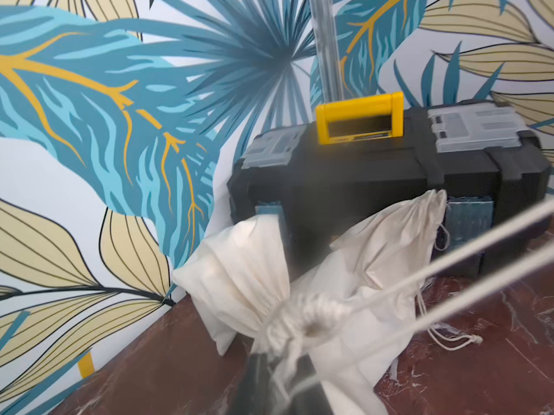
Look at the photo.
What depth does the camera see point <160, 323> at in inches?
Looks like 18.8 inches.
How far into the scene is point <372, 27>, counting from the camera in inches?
It's about 21.7 inches away.
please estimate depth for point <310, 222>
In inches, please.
Approximately 16.2 inches.
